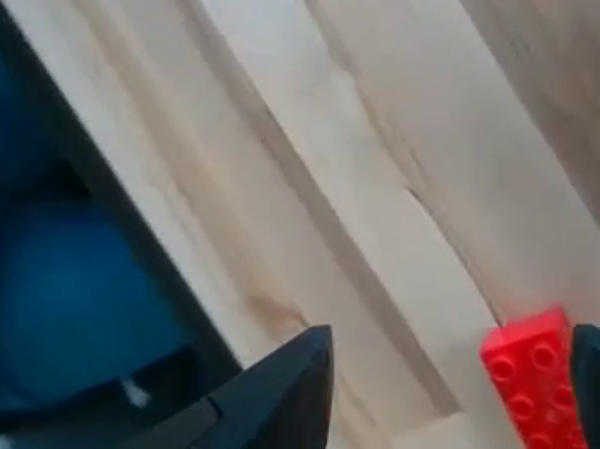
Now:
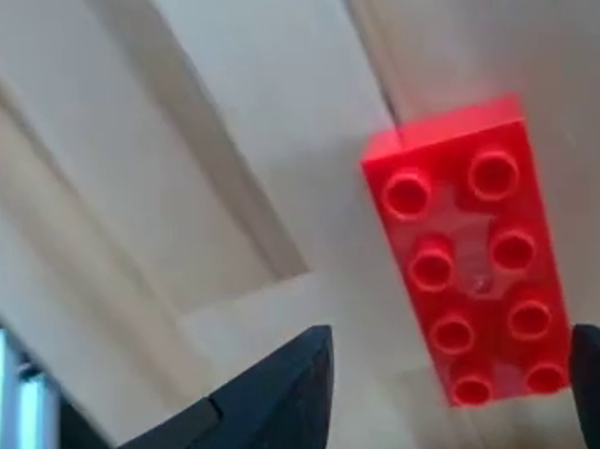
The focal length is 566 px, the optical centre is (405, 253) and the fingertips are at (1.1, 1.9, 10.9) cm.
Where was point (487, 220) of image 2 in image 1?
[547, 380]
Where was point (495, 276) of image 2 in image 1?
[556, 411]
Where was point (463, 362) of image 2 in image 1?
out of view
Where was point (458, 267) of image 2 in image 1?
[536, 406]
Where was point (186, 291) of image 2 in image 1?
[394, 424]
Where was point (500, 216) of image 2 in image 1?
[552, 378]
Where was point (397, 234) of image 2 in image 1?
[502, 388]
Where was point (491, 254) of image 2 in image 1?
[552, 399]
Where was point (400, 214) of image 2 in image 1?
[500, 378]
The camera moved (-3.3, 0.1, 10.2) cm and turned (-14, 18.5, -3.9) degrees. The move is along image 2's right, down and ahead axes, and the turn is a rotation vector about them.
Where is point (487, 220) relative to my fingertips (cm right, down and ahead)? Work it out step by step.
Match in image 1: (547, 380)
Lens distortion: small
Without the rotation = (547, 380) rotated by (14, -18.5, 3.9) degrees = (356, 240)
Shift in x = 356 - 487 = -131 px
Pixels from centre = 356 - 405 = -49 px
Depth = (focal length * move right - pixels from centre * move ahead) / shift = (566 * (-3.3) - (-49) * 10.2) / (-131) = (-1867.8 - (-499.8)) / (-131) = -1368 / (-131) = 10.4 cm
Right of the camera = (x - centre x) * depth / focal length = (487 - 405) * 10.4 / 566 = 1.5 cm
Down from the camera = (y - centre y) * depth / focal length = (220 - 253) * 10.4 / 566 = -0.6 cm
From the fingertips = (right, down, depth) - fingertips = (1.5, -0.6, 10.4) - (1.1, 1.9, 10.9) = (0.4, -2.5, -0.5) cm
Between the fingers? no
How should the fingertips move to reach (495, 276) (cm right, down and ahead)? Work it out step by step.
Match in image 1: (556, 411)
Lens distortion: small
Without the rotation = (556, 411) rotated by (14, -18.5, 3.9) degrees = (361, 268)
Shift in x = 361 - 495 = -134 px
Pixels from centre = 361 - 405 = -44 px
Depth = (focal length * move right - pixels from centre * move ahead) / shift = (566 * (-3.3) - (-44) * 10.2) / (-134) = (-1867.8 - (-448.8)) / (-134) = -1419 / (-134) = 10.6 cm
Right of the camera = (x - centre x) * depth / focal length = (495 - 405) * 10.6 / 566 = 1.7 cm
Down from the camera = (y - centre y) * depth / focal length = (276 - 253) * 10.6 / 566 = 0.4 cm
From the fingertips = (right, down, depth) - fingertips = (1.7, 0.4, 10.6) - (1.1, 1.9, 10.9) = (0.6, -1.5, -0.3) cm
Between the fingers? maybe
